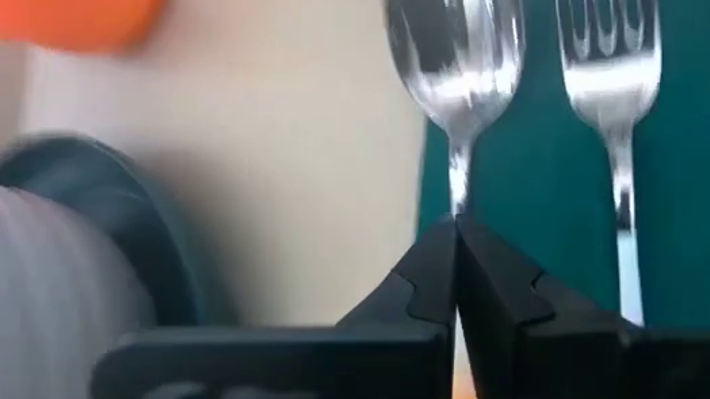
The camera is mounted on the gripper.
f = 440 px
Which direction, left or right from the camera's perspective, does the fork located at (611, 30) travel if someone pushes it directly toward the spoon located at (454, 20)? left
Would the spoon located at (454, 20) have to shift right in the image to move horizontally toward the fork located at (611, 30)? yes
